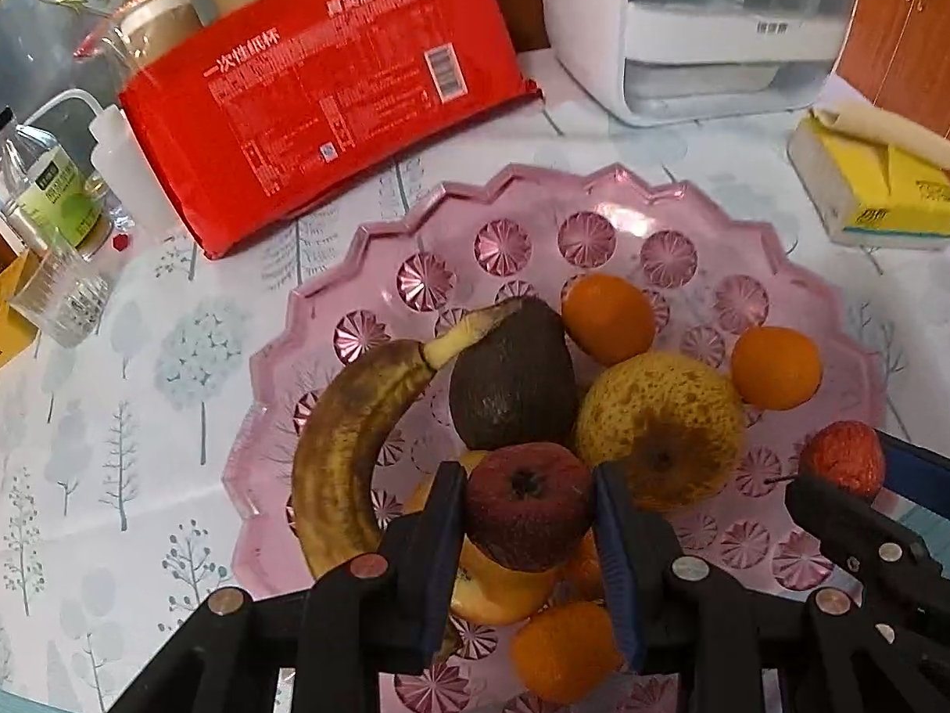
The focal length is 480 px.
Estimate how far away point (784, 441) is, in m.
0.19
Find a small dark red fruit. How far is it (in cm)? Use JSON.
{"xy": [529, 515], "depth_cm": 10.2}
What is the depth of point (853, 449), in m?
0.12
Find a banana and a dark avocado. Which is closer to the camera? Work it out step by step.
Banana: at (343, 437), depth ≈ 17.1 cm
Dark avocado: at (512, 374), depth ≈ 19.5 cm
Depths: 17.1 < 19.5
Answer: banana
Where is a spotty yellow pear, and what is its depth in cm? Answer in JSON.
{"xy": [661, 423], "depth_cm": 17.0}
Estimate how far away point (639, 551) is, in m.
0.08
